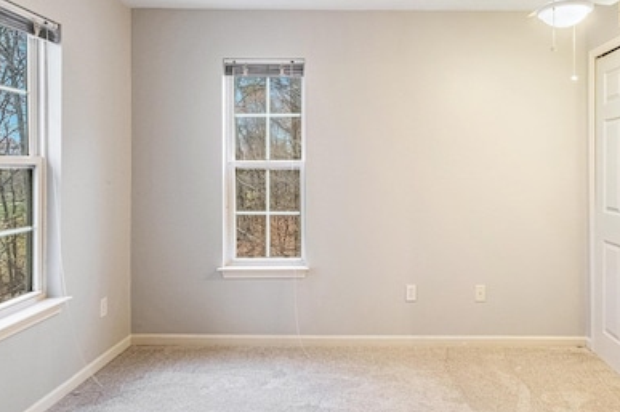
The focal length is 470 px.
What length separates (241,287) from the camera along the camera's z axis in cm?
373

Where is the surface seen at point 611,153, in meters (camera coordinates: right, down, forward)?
(2.05, -0.36, 2.92)

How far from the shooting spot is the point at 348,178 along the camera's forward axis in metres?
3.56

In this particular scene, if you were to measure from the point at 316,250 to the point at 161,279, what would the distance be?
1.22 m

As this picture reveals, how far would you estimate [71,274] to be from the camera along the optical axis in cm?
313

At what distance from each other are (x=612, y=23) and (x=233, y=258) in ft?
10.7

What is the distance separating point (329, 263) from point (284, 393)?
1.02 m

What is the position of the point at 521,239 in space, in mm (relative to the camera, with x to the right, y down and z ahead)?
(1625, 255, 3413)

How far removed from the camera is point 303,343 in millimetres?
3672

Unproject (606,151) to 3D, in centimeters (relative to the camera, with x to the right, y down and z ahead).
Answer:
(206, -38, 299)

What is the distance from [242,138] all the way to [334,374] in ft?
6.16

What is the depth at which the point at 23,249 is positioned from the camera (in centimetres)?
288

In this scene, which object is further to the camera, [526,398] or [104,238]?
[104,238]

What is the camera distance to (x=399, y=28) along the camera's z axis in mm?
3419

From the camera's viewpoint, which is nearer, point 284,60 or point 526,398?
point 526,398

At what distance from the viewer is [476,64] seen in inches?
133

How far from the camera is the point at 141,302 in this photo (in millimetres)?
3833

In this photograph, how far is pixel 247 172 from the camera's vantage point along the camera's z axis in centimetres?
377

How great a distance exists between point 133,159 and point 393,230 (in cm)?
208

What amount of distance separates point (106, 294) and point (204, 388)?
104cm
